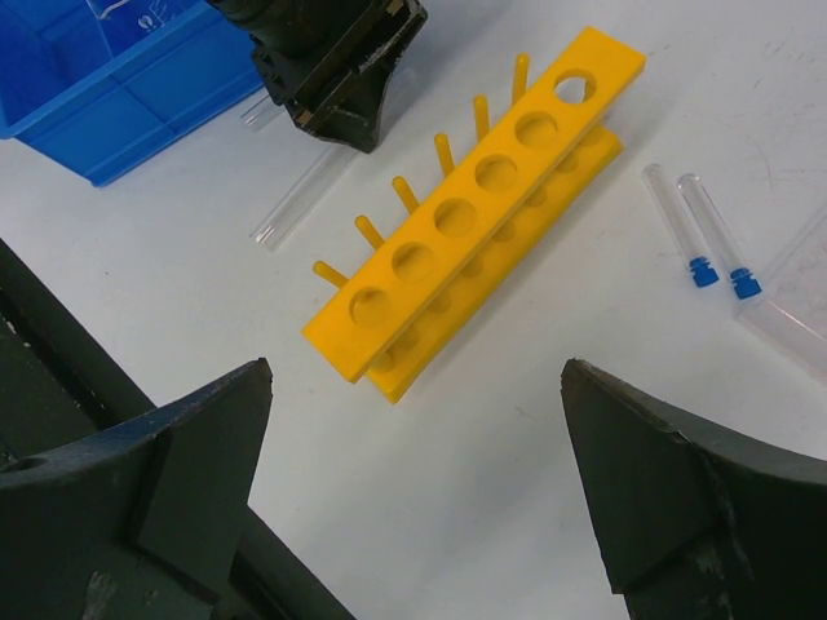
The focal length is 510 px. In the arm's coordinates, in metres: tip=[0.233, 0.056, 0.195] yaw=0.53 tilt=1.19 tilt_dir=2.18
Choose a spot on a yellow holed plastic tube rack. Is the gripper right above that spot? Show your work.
Yellow holed plastic tube rack: pixel (392, 317)
Going straight down, the gripper lands at: (470, 421)
Offset right in the picture ~ -0.032 m
Offset up in the picture ~ 0.045 m
Picture right, in the arm's axes = (cos(yaw), sin(yaw)) = (cos(0.53), sin(0.53)) = (0.863, 0.506)
Picture up, in the arm's axes = (-sin(yaw), cos(yaw)) = (-0.506, 0.863)
Move = offset right * picture right + offset up * picture up = -0.032 * (0.863, 0.506) + 0.045 * (-0.506, 0.863) = (-0.050, 0.023) m
Goal = tip + move = (0.233, 0.056) + (-0.050, 0.023) = (0.183, 0.079) m
Distance to move = sqrt((-0.050)**2 + 0.023**2) = 0.055 m
Lined up (within 0.02 m)? 0.055 >= 0.02, so no
